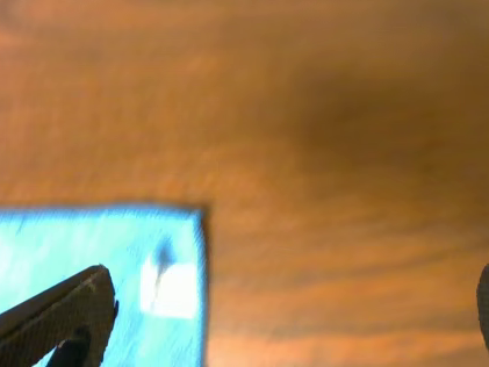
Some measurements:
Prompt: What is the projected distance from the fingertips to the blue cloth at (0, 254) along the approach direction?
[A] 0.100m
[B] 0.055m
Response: [A] 0.100m

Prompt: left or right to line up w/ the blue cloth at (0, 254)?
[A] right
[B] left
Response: [B] left

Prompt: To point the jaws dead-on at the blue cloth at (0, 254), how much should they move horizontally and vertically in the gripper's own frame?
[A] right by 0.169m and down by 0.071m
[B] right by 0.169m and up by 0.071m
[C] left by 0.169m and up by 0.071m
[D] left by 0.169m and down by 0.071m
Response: [D] left by 0.169m and down by 0.071m

